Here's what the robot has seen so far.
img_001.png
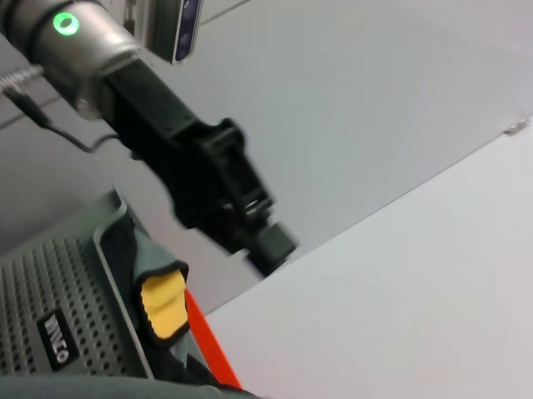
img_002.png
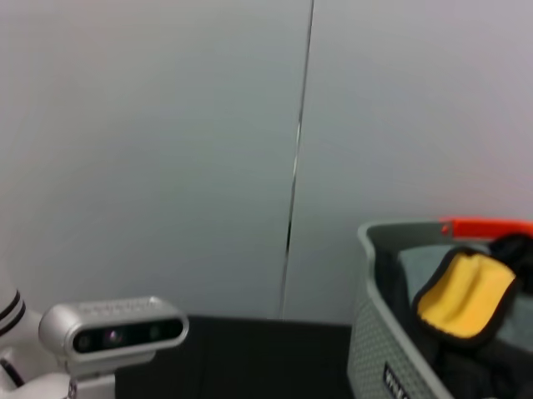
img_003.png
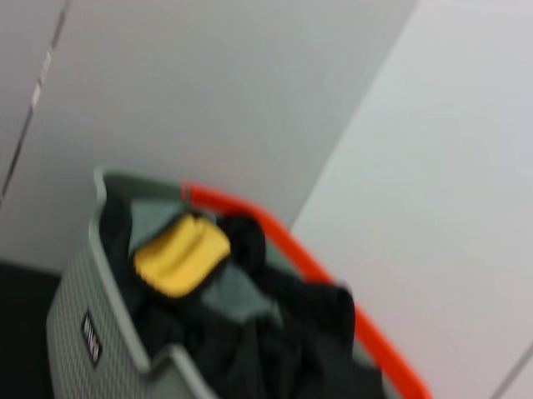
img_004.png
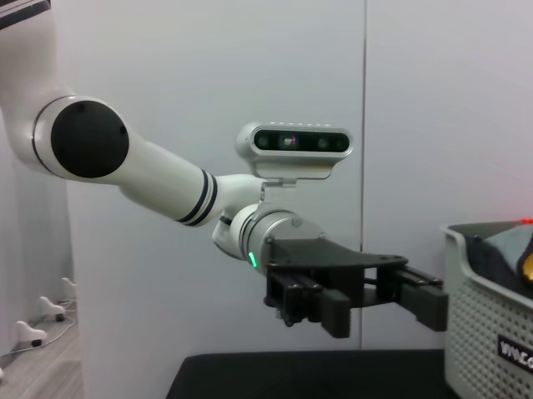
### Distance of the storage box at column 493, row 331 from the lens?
Depth: 0.507 m.

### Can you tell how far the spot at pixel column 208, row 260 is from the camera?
Its depth is about 0.726 m.

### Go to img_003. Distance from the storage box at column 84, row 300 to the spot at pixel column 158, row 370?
About 0.165 m apart.

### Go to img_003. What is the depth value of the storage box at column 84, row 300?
I'd estimate 0.494 m.

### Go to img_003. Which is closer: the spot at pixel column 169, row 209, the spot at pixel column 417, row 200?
It's the spot at pixel column 169, row 209.

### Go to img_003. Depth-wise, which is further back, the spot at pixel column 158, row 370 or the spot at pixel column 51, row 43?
The spot at pixel column 51, row 43 is further away.

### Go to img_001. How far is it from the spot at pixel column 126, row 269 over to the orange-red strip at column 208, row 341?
roughly 0.248 m

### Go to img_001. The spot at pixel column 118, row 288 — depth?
Roughly 0.428 m from the viewpoint.

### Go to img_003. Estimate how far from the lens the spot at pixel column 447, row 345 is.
0.531 m.

